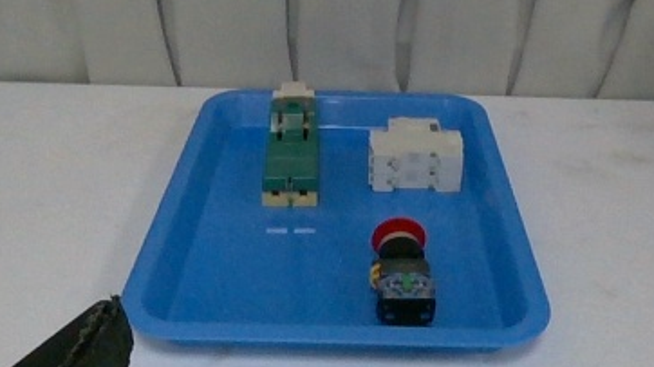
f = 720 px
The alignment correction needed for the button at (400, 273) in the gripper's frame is 2.7 cm right and 22.4 cm down.
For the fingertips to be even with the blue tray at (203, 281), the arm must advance 31.7 cm.
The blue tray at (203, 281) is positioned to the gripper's left.
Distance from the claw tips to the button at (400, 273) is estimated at 36.0 cm.
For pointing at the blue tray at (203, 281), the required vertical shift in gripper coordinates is down.
